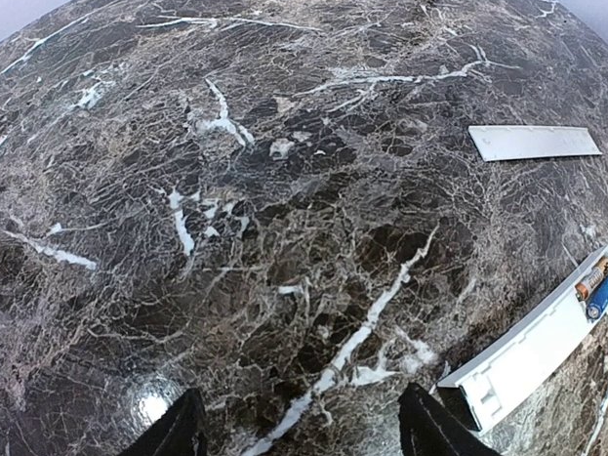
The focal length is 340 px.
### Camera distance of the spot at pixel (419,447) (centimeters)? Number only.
7.7

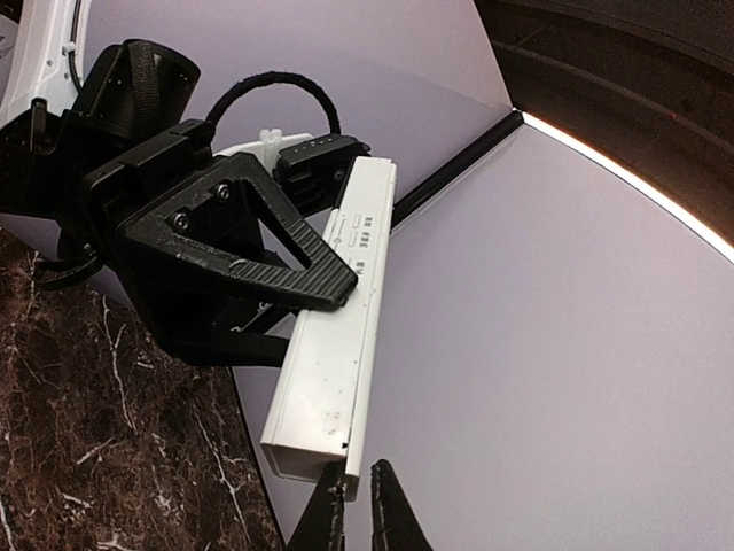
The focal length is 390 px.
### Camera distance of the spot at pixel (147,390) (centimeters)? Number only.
60.1

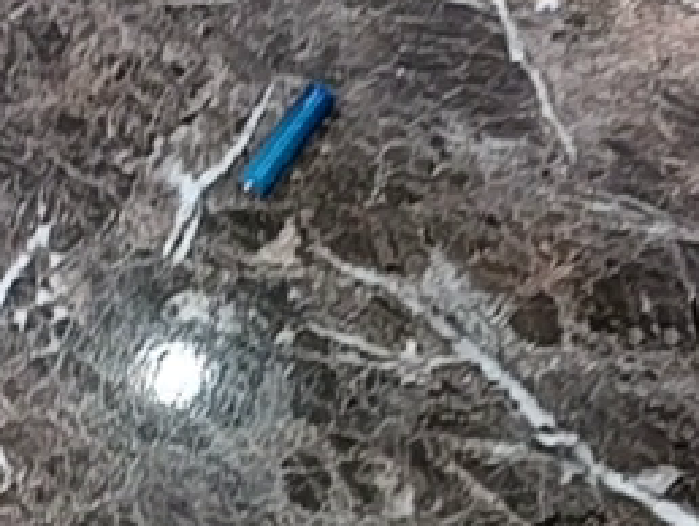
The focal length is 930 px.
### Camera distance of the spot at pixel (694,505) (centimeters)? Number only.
24.8

